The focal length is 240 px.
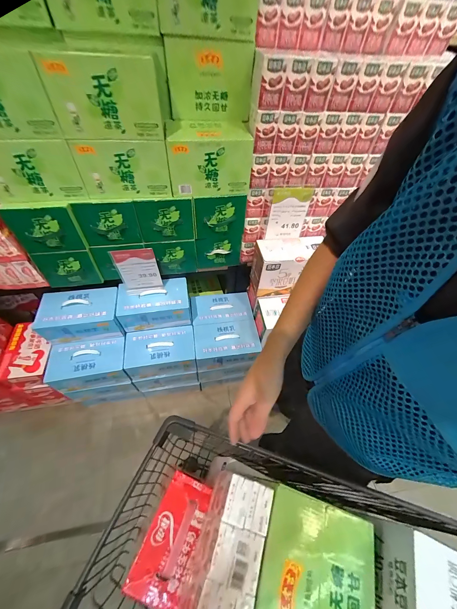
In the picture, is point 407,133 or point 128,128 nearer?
point 407,133

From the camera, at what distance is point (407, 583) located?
0.365 meters

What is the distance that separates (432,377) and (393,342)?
4.5 centimetres

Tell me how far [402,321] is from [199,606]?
468 millimetres

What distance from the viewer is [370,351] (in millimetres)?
286

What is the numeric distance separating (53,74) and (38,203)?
33.2 cm

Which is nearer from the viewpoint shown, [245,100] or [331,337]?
[331,337]

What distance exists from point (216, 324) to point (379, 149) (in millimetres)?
872

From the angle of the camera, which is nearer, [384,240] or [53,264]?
[384,240]

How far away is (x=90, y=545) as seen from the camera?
101.2cm

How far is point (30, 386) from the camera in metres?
1.036

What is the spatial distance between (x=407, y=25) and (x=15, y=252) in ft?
4.376

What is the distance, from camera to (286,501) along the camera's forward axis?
1.379ft

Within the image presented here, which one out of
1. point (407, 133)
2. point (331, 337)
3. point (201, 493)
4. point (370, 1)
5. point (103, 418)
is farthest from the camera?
point (103, 418)

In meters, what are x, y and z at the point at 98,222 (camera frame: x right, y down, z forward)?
(-0.417, -0.265, 0.767)

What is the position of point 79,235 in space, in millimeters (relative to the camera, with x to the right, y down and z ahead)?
(-483, -224, 773)

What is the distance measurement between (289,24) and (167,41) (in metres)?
0.337

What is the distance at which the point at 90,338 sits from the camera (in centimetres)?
99.5

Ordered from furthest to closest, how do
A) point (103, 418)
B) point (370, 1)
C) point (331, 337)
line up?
point (103, 418) → point (370, 1) → point (331, 337)

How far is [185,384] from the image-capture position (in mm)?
1203

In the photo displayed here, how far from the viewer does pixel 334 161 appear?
31.06 inches

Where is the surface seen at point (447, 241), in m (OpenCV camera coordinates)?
(0.180, -0.052, 0.197)

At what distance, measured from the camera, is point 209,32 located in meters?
0.605
